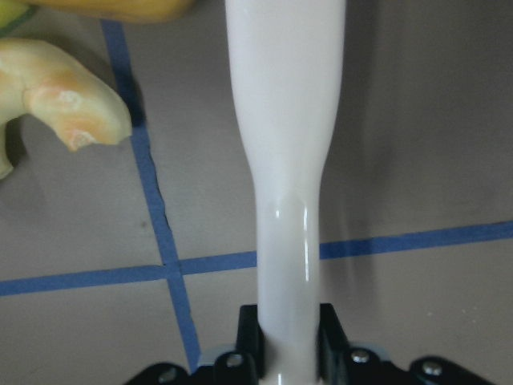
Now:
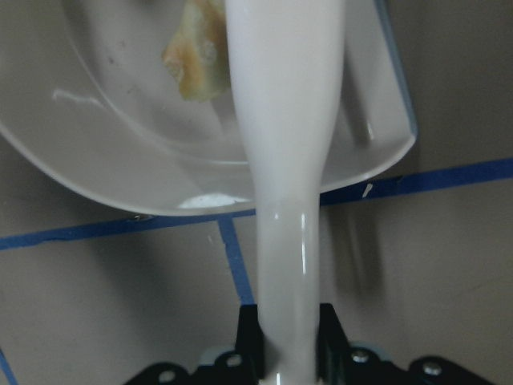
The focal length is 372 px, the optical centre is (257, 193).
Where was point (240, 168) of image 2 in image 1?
out of view
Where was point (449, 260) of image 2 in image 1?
[10, 350]
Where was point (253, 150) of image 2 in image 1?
moved
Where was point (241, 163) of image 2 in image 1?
out of view
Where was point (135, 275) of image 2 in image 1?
out of view
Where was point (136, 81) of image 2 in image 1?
out of view
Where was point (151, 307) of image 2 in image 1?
out of view
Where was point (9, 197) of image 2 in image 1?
out of view
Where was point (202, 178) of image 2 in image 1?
out of view
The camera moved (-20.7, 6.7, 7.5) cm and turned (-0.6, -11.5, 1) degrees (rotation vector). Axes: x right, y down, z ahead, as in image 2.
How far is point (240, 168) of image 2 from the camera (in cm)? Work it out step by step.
Same point in image 1: out of view, so can't triangulate
Estimated depth ≈ 19.3 cm
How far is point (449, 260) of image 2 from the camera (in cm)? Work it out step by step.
Same point in image 1: (10, 350)
Lens distortion: small
With the camera's turn undone = (10, 350) rotated by (0.6, 11.5, -1) degrees = (109, 333)
Shift in x = 109 − 449 = -340 px
Pixels from centre = 109 − 257 = -148 px
Depth = (focal length × move right − pixels from centre × move ahead) / shift = (372 × (-20.7) − (-148) × 7.5) / (-340) = (-7700.4 − (-1110)) / (-340) = -6590.4 / (-340) = 19.4 cm
